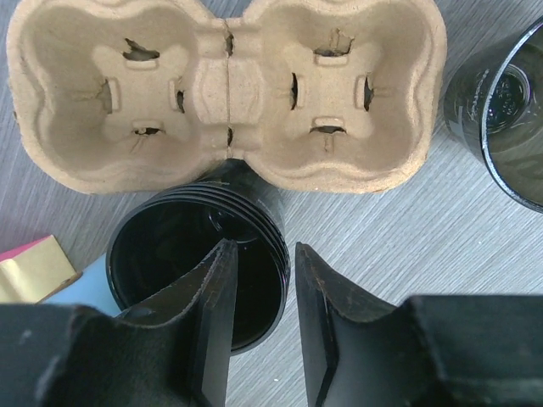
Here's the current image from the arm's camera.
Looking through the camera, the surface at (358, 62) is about 20 centimetres away.
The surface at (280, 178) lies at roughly 18 centimetres from the camera.
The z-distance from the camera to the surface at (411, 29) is 16 centimetres.
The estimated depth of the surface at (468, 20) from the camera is 20 centimetres.
